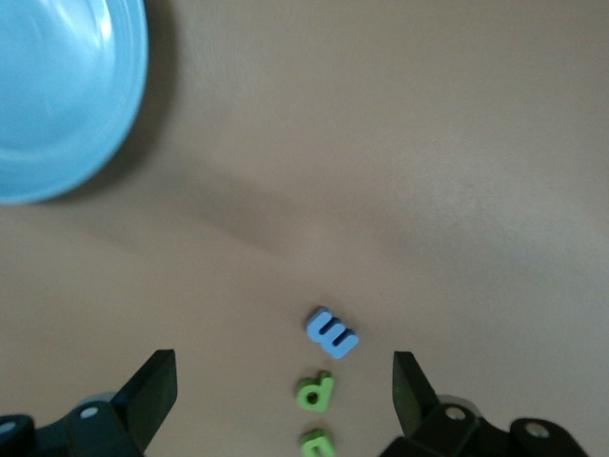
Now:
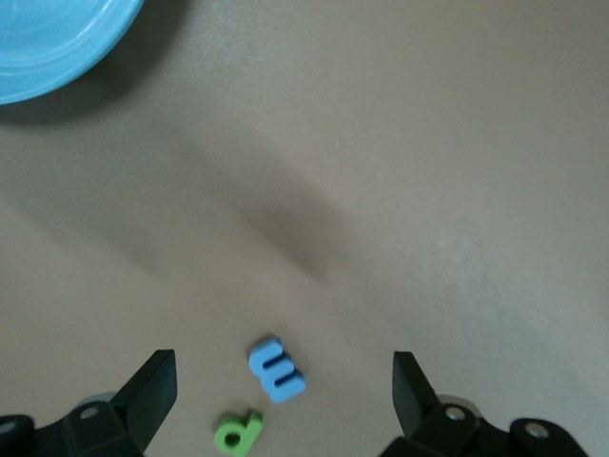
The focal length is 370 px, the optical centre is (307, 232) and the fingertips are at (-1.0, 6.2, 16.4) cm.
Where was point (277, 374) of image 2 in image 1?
[333, 336]
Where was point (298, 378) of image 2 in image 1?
[350, 335]
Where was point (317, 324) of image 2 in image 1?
[353, 287]
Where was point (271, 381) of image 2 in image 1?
[329, 343]
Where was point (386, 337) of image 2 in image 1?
[413, 282]
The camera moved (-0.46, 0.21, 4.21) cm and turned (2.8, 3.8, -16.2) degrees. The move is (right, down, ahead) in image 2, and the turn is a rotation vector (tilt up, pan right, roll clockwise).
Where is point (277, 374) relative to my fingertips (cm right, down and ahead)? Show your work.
Same point in image 1: (333, 336)
Lens distortion: small
Without the rotation = (333, 336) rotated by (-2.8, -3.8, 16.2) degrees = (276, 355)
Parallax in y = 355 - 374 = -19 px
Pixels from centre = 355 - 232 = 123 px
Depth = (focal length * move down - pixels from centre * move ahead) / parallax = (370 * 0.21 - 123 * 4.21) / (-19) = (77.7 - 517.83) / (-19) = -440.13 / (-19) = 23.2 cm
Right of the camera = (x - centre x) * depth / focal length = (277 - 307) * 23.2 / 370 = -1.9 cm
Down from the camera = (y - centre y) * depth / focal length = (374 - 232) * 23.2 / 370 = 8.9 cm
Offset = (right, down, depth) - fingertips = (-1.9, 8.9, 23.2) - (-1.0, 6.2, 16.4) = (-0.9, 2.7, 6.8) cm
Between the fingers? no
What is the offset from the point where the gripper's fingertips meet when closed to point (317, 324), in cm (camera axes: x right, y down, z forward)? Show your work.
Same point in image 1: (353, 287)
Lens distortion: small
Without the rotation = (353, 287) rotated by (-2.8, -3.8, 16.2) degrees = (309, 312)
Parallax in y = 312 - 324 = -12 px
Pixels from centre = 312 - 232 = 80 px
Depth = (focal length * move down - pixels from centre * move ahead) / parallax = (370 * 0.21 - 80 * 4.21) / (-12) = (77.7 - 336.8) / (-12) = -259.1 / (-12) = 21.6 cm
Right of the camera = (x - centre x) * depth / focal length = (317 - 307) * 21.6 / 370 = 0.6 cm
Down from the camera = (y - centre y) * depth / focal length = (324 - 232) * 21.6 / 370 = 5.4 cm
Offset = (right, down, depth) - fingertips = (0.6, 5.4, 21.6) - (-1.0, 6.2, 16.4) = (1.6, -0.8, 5.2) cm
Between the fingers? no
